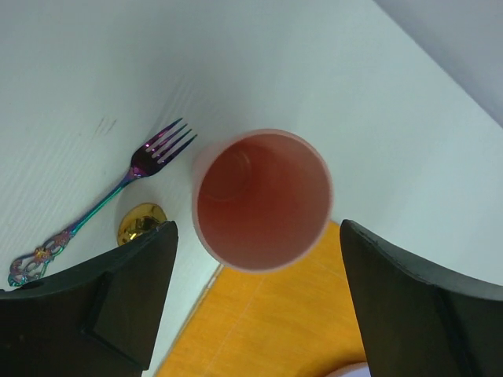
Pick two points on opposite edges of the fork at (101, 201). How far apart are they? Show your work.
Physical size ~ 20.2 cm
Endpoints: (9, 284), (186, 127)
Size in the image = sqrt((186 - 9)**2 + (284 - 127)**2) = 237 px
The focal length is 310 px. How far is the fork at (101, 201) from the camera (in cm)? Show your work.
Depth = focal length * physical size / size in the image = 310 * 20.2 / 237 = 26.4 cm
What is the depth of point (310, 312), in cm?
35.7
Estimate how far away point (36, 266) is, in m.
0.263
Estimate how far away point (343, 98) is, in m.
0.320
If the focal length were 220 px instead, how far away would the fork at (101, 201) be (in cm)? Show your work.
Depth = focal length * physical size / size in the image = 220 * 20.2 / 237 = 18.8 cm
